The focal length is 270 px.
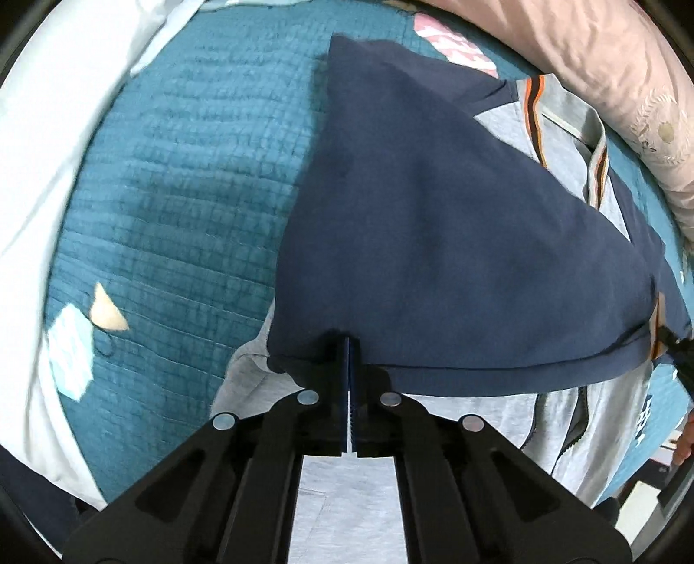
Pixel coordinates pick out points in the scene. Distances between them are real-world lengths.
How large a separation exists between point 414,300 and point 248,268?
81mm

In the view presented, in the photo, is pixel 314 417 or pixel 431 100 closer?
pixel 314 417

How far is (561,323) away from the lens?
0.409 ft

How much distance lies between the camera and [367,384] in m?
0.087

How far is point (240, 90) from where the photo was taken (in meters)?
0.128

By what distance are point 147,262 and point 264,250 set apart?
73mm

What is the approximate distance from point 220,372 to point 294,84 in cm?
17.6

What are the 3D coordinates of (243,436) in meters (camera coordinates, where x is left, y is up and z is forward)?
(0.030, -0.045, 0.063)

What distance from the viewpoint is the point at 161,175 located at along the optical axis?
121 millimetres

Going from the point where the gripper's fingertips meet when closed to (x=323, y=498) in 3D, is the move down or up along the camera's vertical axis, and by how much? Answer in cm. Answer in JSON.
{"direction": "down", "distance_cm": 9.4}

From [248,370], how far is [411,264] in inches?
3.62

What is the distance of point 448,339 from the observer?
11.9 cm

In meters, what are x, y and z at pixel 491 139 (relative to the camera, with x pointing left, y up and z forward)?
(-0.088, 0.086, 0.127)

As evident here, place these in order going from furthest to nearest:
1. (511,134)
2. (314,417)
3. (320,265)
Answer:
(511,134) → (320,265) → (314,417)

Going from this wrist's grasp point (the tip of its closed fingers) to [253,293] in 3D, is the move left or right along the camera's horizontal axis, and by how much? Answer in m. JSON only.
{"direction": "left", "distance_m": 0.046}

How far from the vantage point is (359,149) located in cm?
11.8

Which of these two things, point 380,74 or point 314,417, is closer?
point 314,417

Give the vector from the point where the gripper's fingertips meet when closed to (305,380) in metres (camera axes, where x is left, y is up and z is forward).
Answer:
(0.018, -0.009, -0.020)

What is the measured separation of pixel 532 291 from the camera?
124 millimetres

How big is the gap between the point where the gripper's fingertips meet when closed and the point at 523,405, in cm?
13.2

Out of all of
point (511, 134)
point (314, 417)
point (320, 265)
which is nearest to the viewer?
point (314, 417)

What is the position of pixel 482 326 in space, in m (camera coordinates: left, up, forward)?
(-0.068, -0.023, 0.119)

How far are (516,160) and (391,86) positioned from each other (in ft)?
0.292

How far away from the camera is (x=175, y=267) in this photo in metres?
0.121

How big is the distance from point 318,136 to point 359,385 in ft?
0.420

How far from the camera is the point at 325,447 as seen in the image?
0.064 meters
